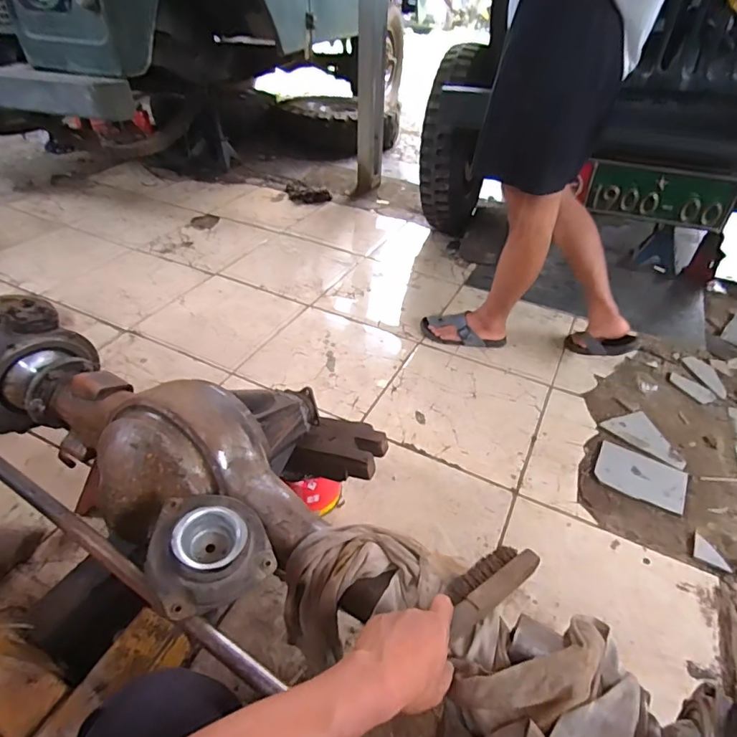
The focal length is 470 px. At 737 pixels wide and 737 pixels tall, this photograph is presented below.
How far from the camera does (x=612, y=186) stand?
1235 millimetres

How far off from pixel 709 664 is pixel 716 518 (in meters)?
0.337

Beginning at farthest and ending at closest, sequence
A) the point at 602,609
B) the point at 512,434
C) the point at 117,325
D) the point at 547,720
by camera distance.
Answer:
the point at 117,325 > the point at 512,434 > the point at 602,609 > the point at 547,720

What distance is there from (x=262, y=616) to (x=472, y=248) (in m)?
1.417

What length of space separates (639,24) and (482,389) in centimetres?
82.2

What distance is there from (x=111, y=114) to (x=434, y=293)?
3.543ft

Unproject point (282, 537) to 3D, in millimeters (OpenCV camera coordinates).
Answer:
(-107, 209, 587)

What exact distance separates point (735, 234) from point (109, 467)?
80.09 inches

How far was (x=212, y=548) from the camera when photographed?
21.68 inches

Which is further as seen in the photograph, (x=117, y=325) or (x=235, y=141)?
(x=235, y=141)

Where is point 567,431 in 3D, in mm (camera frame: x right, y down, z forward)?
(499, 157, 1186)

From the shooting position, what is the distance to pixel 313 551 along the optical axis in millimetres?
572

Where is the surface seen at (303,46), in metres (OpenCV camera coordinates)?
(-0.264, -1.306, 1.923)

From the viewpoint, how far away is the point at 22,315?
0.747 metres

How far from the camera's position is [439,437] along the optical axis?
1158 mm

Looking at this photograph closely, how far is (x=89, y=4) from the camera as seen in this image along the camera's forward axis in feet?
3.797

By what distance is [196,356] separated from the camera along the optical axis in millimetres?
1338

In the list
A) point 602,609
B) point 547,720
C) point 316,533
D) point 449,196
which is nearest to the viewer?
point 547,720

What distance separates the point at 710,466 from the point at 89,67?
1888 millimetres

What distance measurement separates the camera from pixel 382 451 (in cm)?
85.8

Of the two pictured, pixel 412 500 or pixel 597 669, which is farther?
pixel 412 500

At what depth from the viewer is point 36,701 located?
22.68 inches

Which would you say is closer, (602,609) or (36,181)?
(602,609)
